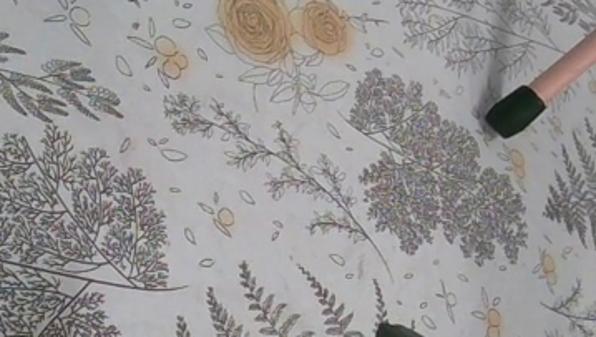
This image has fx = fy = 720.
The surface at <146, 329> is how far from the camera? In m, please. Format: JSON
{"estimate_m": 0.247}
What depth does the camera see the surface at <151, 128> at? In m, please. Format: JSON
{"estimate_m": 0.273}
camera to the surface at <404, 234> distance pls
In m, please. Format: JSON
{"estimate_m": 0.347}
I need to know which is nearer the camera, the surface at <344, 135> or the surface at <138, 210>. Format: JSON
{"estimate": "surface at <138, 210>"}
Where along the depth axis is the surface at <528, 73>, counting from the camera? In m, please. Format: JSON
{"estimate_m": 0.454}
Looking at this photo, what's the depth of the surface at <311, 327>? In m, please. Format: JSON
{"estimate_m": 0.295}
